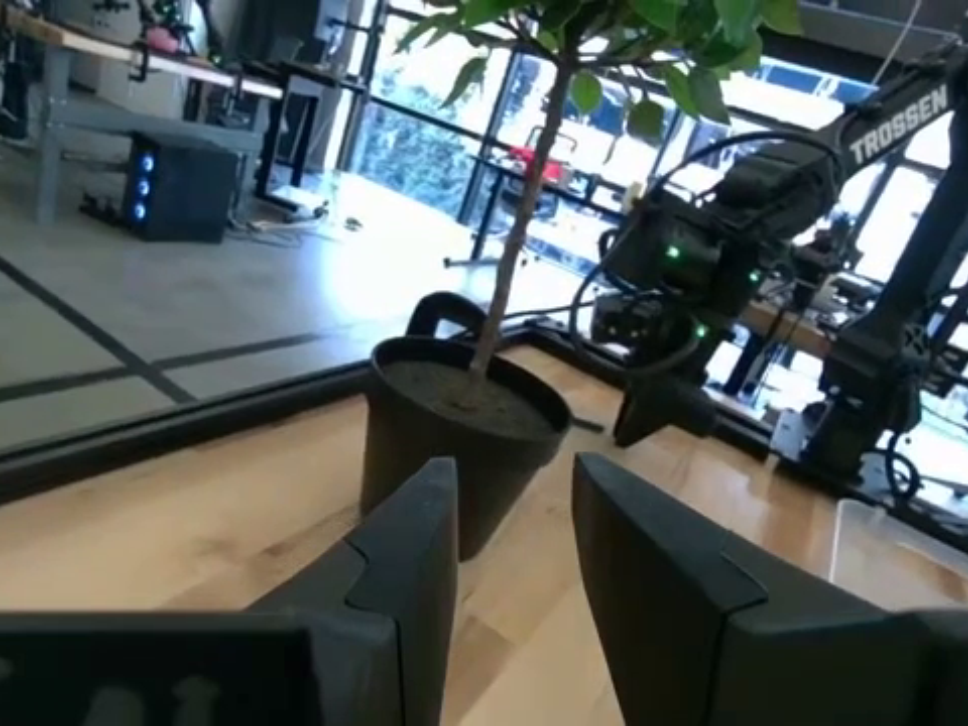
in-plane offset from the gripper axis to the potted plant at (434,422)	Left by 2 cm; down by 8 cm.
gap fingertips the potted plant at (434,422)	22 cm.
